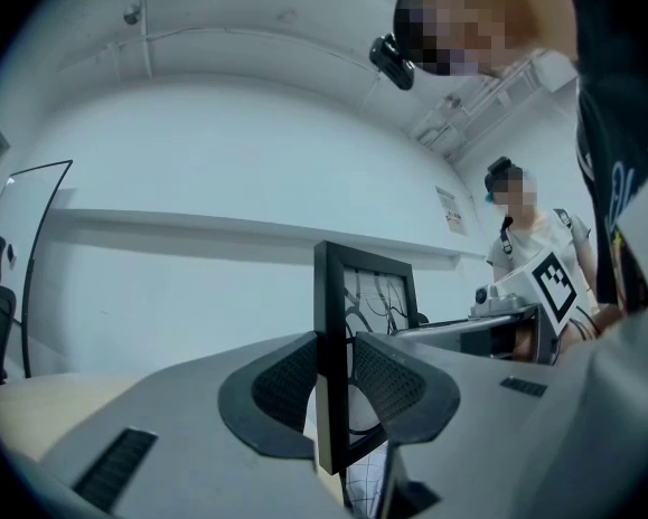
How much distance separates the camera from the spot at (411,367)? Close to 6.4 cm.
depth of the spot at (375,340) Close to 9.6 cm.
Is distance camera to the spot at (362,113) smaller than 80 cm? No.
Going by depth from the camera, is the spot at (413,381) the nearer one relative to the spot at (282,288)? Yes.
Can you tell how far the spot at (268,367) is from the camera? Close to 7.1 cm.
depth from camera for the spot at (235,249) The depth is 87.0 cm.
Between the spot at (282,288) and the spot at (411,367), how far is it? Somewhere around 88.7 cm.
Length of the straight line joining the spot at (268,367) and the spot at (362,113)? They're about 230.8 cm apart.
